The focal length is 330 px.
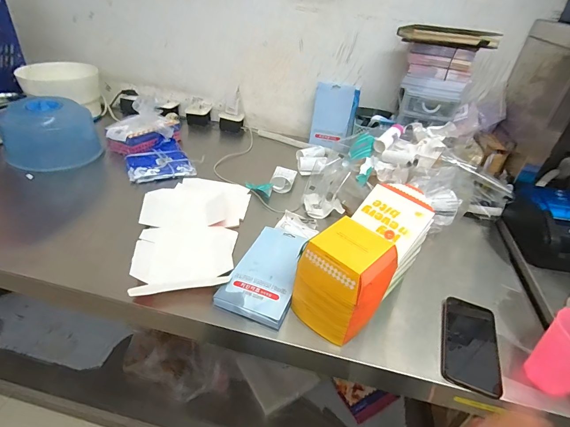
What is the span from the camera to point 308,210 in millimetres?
799

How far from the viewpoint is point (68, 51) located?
119.1 cm

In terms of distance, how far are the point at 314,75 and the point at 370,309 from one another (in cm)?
80.0

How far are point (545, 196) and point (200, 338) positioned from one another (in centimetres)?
97.5

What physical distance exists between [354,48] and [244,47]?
34.7 cm

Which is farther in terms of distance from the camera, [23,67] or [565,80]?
[23,67]

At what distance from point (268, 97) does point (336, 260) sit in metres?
0.835

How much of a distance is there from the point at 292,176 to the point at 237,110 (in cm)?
39.6

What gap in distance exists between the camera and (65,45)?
46.36 inches

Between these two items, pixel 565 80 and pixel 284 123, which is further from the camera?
pixel 284 123

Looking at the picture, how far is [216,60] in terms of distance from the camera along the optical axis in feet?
3.661

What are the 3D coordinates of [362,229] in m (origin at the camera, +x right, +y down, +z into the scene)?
(0.118, 0.024, 0.503)

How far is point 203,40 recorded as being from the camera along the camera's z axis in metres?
1.088

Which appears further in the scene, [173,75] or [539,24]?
[173,75]

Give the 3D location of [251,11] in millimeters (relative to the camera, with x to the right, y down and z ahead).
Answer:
(-100, -607, 1001)

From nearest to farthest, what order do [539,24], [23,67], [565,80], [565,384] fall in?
[565,384], [565,80], [539,24], [23,67]

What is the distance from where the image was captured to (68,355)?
1101 mm

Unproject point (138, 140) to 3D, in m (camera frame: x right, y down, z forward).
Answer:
(-0.409, -0.204, 0.932)

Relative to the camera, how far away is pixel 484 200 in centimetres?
83.3

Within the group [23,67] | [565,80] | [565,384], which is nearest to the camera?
[565,384]

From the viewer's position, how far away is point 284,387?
1.030 meters

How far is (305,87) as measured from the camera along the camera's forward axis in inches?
42.61

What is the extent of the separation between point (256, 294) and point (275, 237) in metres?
0.153
